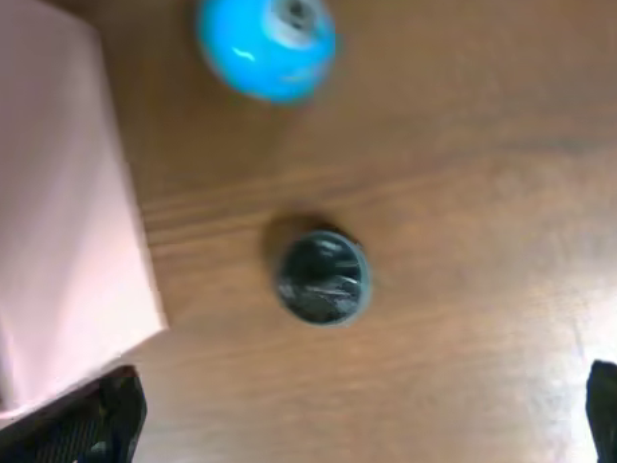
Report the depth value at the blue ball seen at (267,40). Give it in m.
0.188 metres
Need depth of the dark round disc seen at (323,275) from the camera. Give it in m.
0.230 metres
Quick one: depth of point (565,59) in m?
0.211 metres
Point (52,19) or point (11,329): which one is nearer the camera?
point (11,329)
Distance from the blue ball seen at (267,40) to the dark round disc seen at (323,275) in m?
0.116 metres
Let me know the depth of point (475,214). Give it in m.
0.231 metres
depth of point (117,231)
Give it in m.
0.262 metres
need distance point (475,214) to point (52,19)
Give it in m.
0.248 metres
